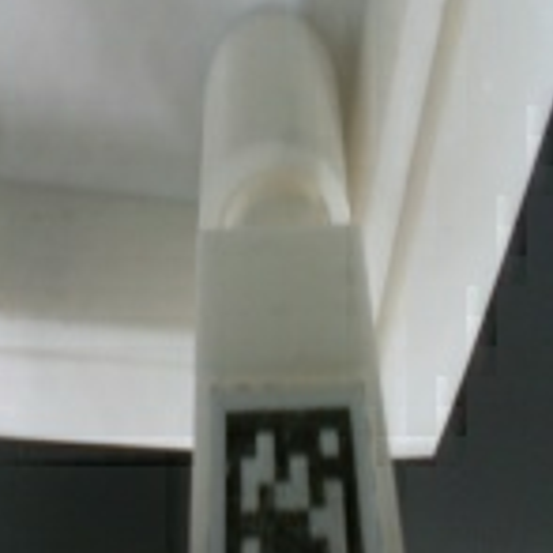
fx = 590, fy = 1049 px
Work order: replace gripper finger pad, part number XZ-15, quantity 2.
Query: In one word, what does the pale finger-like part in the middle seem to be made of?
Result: Plastic
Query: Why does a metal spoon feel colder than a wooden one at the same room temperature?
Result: Metal conducts heat away from your hand faster than wood does.
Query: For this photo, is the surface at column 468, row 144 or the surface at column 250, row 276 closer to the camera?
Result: the surface at column 250, row 276
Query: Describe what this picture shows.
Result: A blurry close-up shows a pale finger-like part bearing a black-and-white patterned marker, in front of a white object with raised edges and a dark background.
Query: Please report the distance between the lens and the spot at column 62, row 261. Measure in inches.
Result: around 5.6 inches
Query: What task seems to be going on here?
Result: A gripper seems to be reaching toward or handling a white object.
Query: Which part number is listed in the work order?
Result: Part number XZ-15
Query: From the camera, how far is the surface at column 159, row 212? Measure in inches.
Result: around 6.0 inches
